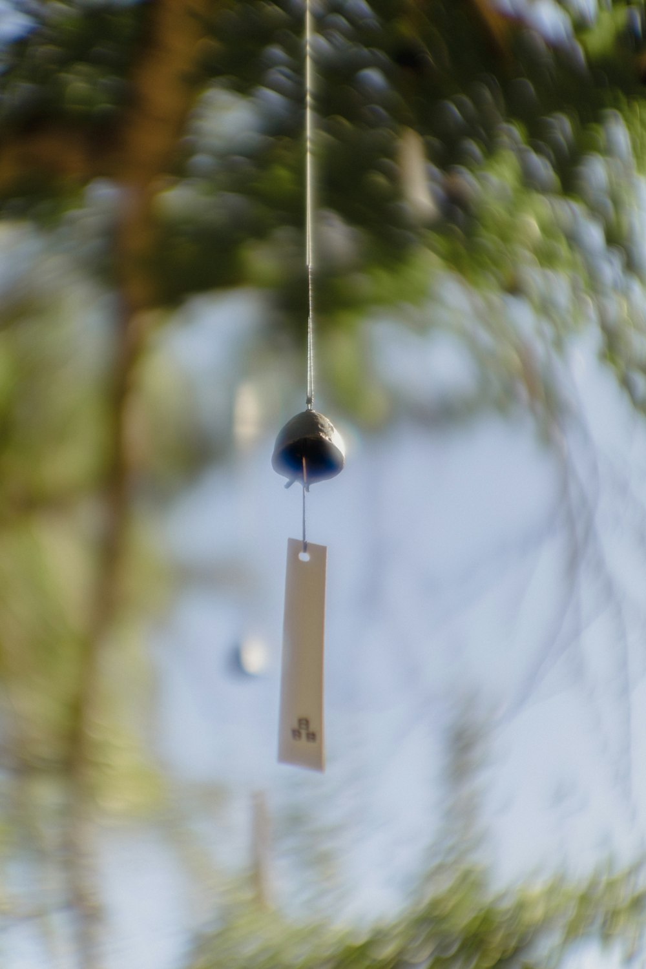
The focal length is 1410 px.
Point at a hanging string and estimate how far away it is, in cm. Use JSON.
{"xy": [304, 490], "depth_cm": 121.0}
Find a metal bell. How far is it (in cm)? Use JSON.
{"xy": [308, 449], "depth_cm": 118.5}
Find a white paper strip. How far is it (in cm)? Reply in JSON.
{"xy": [303, 659], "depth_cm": 108.4}
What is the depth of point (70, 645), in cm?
156.2
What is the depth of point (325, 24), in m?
1.292
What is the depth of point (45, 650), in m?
1.547
